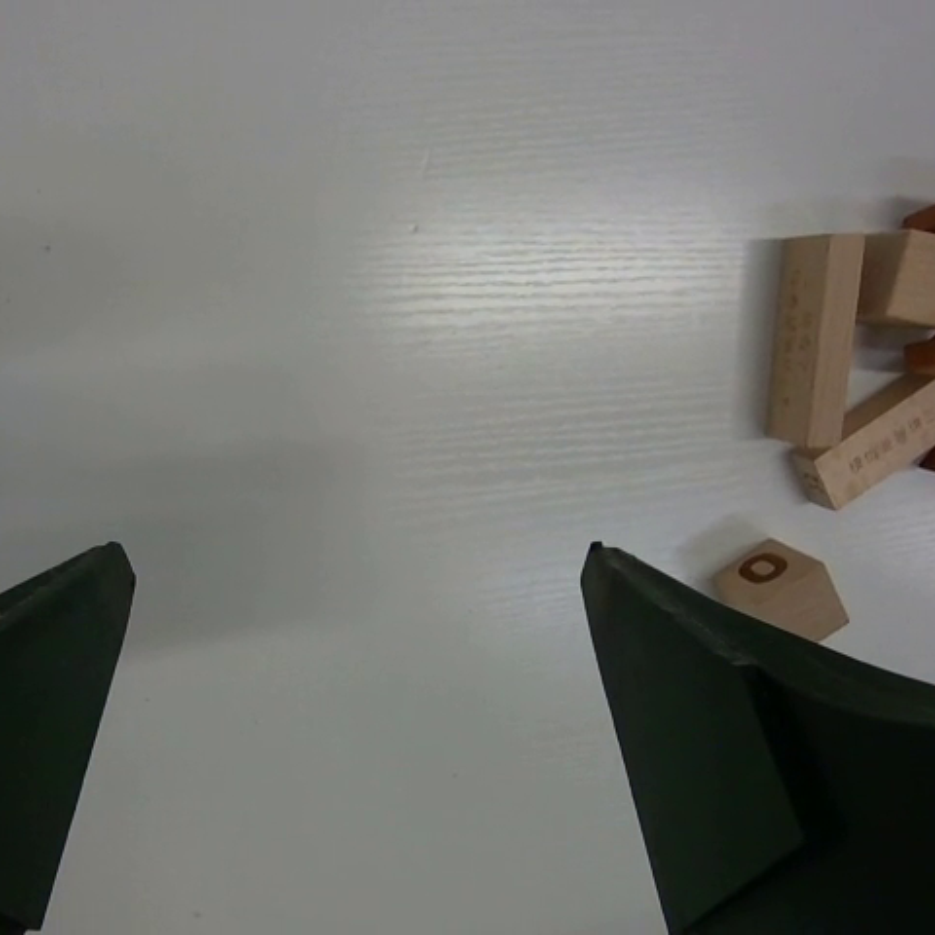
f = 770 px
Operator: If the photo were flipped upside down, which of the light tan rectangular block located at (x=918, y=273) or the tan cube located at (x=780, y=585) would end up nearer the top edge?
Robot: The tan cube.
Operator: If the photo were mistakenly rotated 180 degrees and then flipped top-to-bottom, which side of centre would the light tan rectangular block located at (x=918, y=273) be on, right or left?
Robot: Left.
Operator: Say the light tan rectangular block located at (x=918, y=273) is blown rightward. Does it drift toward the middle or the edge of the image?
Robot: The edge.
